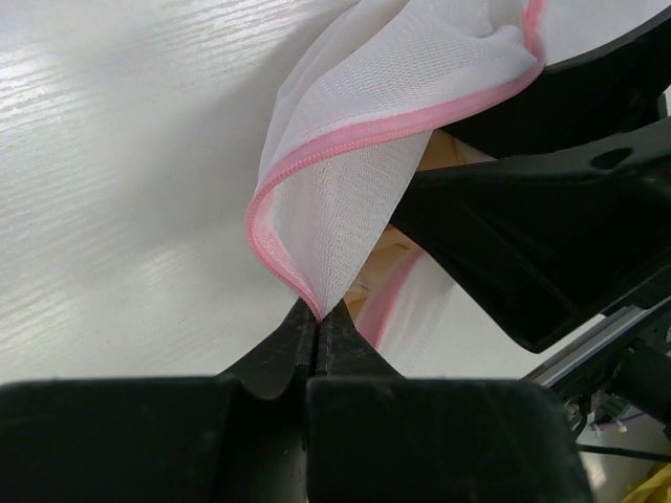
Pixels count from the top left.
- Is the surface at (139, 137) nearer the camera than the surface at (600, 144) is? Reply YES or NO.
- NO
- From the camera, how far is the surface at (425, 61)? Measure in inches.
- 5.5 in
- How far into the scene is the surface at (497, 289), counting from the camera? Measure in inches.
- 5.5 in
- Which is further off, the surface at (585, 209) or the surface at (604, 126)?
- the surface at (604, 126)
